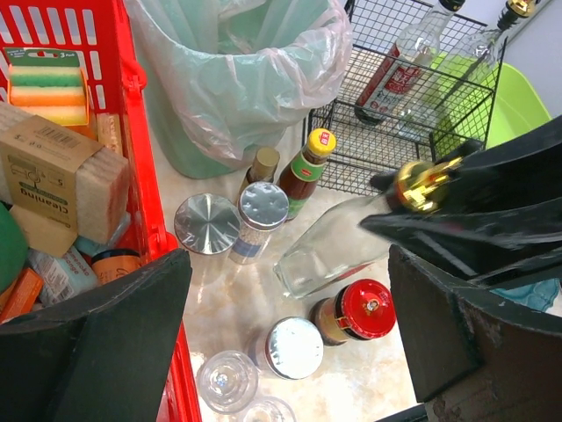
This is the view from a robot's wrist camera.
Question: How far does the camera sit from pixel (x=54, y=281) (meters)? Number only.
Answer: 0.38

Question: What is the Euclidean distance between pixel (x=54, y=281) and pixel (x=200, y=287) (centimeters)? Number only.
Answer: 17

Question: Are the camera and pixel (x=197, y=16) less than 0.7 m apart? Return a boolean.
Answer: True

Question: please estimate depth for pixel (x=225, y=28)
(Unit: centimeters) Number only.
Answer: 50

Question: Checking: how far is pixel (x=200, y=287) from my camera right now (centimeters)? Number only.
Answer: 48

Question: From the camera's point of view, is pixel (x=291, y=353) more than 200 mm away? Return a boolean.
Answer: True

